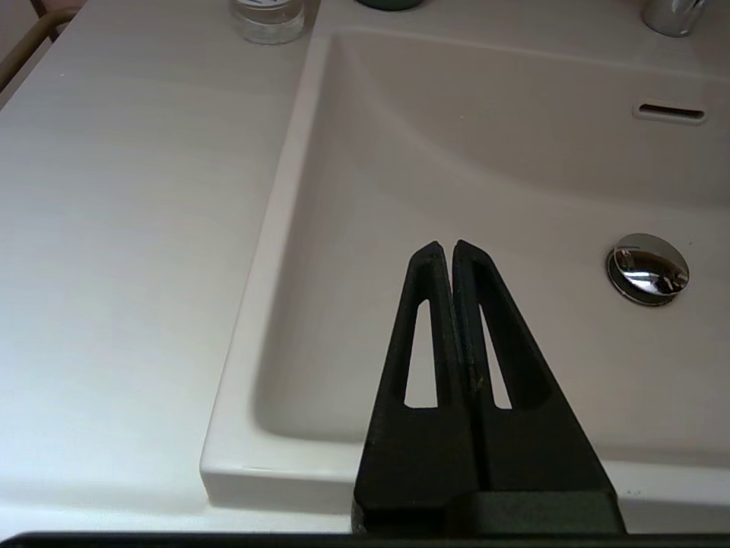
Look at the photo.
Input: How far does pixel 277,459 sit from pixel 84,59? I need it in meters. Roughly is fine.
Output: 0.40 m
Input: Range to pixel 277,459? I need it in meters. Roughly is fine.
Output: 0.23 m
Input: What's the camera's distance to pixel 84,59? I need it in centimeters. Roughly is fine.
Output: 44 cm
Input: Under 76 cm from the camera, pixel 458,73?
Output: yes
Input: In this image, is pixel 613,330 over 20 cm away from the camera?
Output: yes
